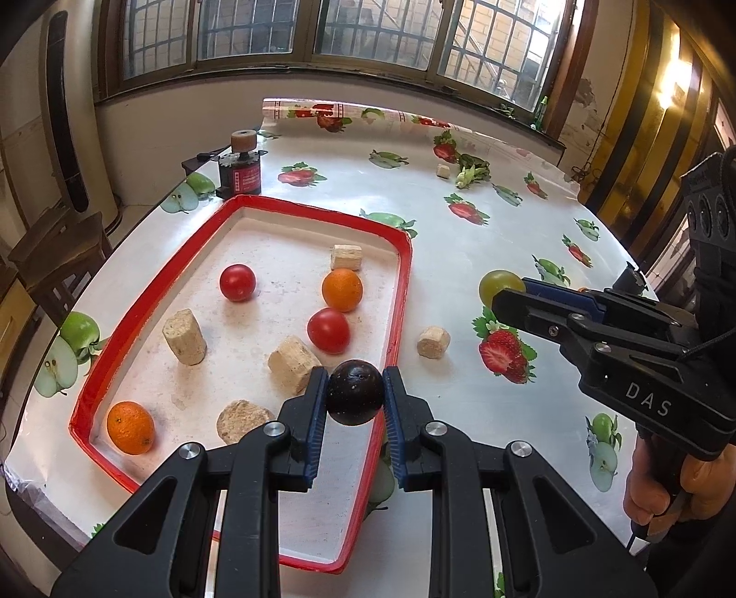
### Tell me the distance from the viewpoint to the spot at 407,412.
8.8 cm from the camera.

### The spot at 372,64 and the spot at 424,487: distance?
Estimated: 152.2 cm.

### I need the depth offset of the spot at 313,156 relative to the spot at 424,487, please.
39.6 cm farther.

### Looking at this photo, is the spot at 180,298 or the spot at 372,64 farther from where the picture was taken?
The farther one is the spot at 372,64.

